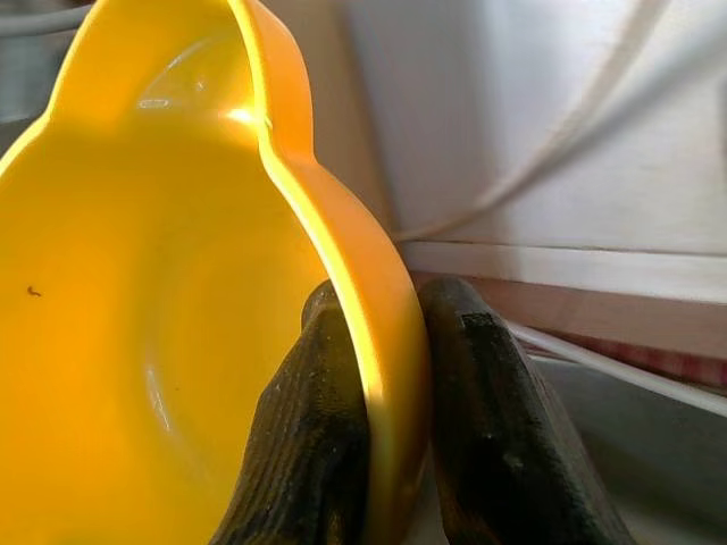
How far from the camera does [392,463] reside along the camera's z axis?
2.37 inches

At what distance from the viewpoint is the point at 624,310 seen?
1.129 feet

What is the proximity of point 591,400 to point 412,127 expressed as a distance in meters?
0.267

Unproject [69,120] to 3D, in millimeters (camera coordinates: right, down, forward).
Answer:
(-82, -41, 127)

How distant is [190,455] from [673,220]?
339 mm

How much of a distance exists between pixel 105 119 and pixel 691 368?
13.12 inches

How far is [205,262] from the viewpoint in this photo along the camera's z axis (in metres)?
0.146

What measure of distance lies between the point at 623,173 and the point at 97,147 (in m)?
0.329

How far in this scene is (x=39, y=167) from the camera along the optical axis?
0.418 feet

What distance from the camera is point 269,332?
13.8 cm

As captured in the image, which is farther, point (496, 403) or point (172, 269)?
point (172, 269)

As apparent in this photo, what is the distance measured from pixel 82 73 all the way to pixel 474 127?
0.312 meters

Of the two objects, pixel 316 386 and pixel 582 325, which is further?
pixel 582 325

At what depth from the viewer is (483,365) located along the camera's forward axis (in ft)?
0.208

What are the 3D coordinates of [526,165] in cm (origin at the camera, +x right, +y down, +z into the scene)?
(13.0, -7.9, 35.9)

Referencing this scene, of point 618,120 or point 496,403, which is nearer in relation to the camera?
point 496,403

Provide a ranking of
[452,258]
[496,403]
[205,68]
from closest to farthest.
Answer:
[496,403] → [205,68] → [452,258]

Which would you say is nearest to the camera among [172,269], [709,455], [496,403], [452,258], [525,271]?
[496,403]

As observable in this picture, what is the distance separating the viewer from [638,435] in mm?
299

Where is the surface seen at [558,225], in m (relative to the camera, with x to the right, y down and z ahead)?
(0.161, -0.033, 0.371)

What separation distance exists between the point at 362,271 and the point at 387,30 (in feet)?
1.249

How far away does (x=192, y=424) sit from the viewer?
148 mm

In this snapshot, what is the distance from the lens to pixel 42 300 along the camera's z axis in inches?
5.44
